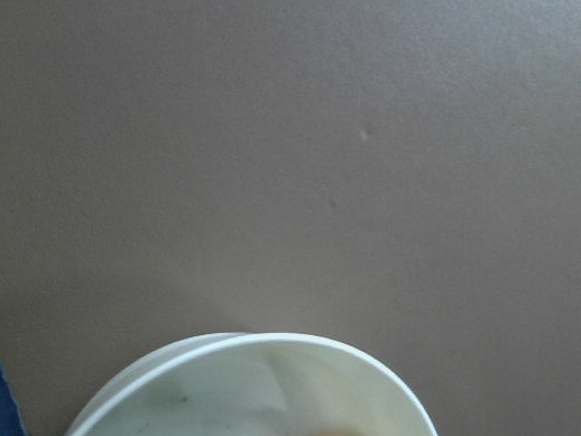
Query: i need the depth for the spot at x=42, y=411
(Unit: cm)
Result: 14.8cm
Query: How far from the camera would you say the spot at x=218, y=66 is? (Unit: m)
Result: 0.166m
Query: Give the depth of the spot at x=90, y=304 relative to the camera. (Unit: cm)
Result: 15.2cm
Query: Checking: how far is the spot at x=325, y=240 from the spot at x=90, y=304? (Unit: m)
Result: 0.081m
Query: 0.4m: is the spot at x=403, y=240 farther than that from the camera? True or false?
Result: false
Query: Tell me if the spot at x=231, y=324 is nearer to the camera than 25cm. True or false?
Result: true
